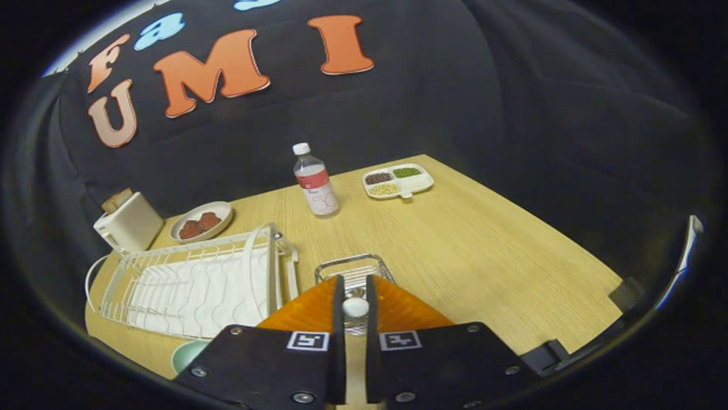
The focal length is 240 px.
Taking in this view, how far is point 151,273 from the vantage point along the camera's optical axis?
381 mm

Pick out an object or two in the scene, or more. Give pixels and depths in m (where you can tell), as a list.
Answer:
- white toaster [127, 223]
- spoon [355, 306]: 0.113 m
- shallow dish [201, 222]: 0.537 m
- white wire dish rack [192, 283]
- white divided tray [398, 181]: 0.573 m
- pale green plate [188, 353]

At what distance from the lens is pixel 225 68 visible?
1.570ft

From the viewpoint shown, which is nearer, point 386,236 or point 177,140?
point 386,236

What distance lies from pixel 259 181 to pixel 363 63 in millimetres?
496

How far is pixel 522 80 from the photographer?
49.3cm

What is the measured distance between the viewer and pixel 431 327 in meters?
0.086

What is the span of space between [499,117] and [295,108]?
63.3 cm

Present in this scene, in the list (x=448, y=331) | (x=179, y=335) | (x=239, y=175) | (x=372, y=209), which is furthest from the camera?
(x=239, y=175)

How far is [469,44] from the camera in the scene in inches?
22.61

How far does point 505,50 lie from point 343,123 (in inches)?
22.38

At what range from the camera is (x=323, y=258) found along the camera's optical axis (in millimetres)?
399

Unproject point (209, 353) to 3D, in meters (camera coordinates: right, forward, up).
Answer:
(-0.049, 0.053, -0.058)

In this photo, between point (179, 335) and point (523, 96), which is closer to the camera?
point (179, 335)

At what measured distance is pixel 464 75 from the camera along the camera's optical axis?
0.632 m

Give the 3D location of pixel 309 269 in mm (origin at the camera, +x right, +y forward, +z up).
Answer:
(-87, 379, -122)

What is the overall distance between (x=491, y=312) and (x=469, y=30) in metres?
0.886

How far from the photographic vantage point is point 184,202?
25.50 inches
